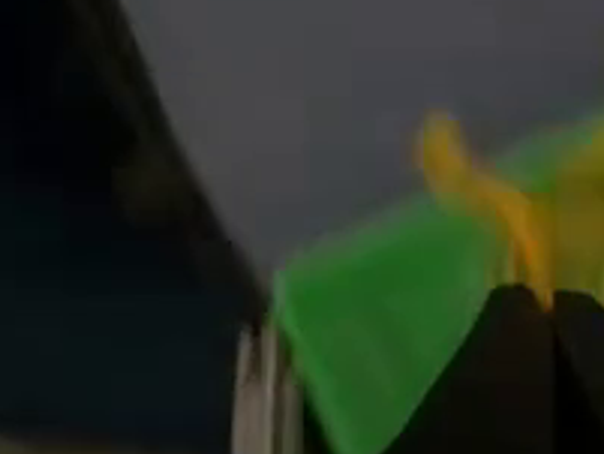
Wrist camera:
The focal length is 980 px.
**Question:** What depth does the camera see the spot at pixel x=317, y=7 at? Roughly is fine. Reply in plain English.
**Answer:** Estimated at 36 cm.

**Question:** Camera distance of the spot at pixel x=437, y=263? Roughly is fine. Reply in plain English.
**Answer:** 35 cm.

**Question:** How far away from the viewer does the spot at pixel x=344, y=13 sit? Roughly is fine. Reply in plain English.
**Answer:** Around 35 cm.

